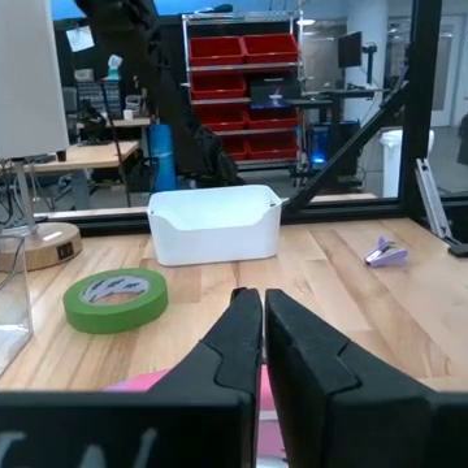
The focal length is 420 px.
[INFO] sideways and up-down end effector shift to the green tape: Left: 15.2 centimetres, down: 17.8 centimetres.
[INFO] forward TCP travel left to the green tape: 29.7 centimetres.
